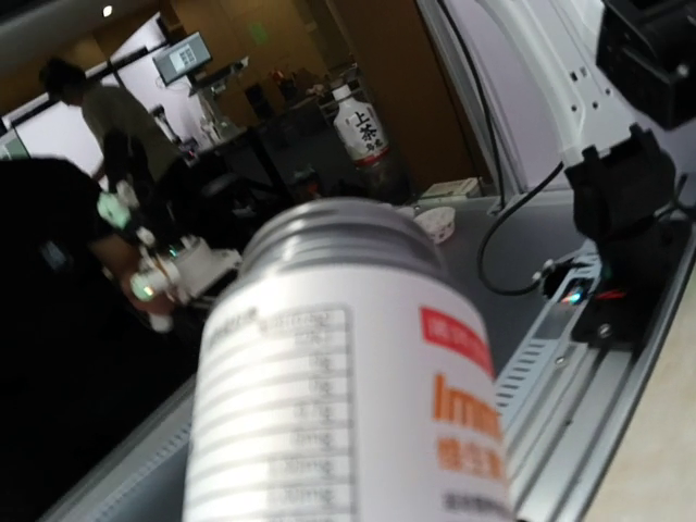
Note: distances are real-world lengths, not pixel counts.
How far is pixel 358,212 from pixel 421,467?
0.047 metres
Would you say pixel 520,131 is behind pixel 421,467, depth-wise, from the camera's view?
Yes
Of pixel 358,212 and the bottle at pixel 348,402, which is a longer way from the camera?
Pixel 358,212
Depth of pixel 622,353 from the viewer?
0.447 metres
Pixel 388,343 — depth?
0.074 metres
Determine whether pixel 663,83 or pixel 402,449 is closer to the camera.
Pixel 402,449
